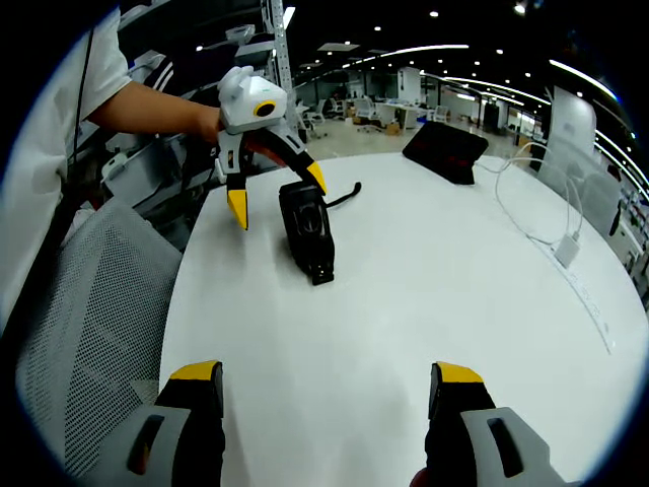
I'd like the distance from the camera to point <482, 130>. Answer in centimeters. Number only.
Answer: 356.3
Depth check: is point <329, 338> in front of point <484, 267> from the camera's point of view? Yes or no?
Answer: yes
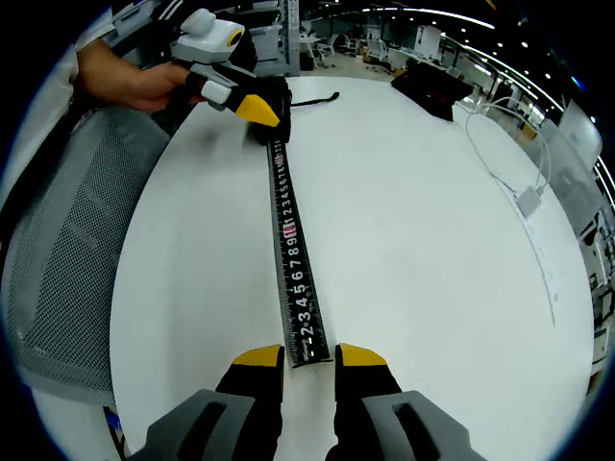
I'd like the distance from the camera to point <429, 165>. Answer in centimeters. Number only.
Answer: 23.4
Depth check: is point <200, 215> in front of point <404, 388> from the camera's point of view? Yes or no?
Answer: no
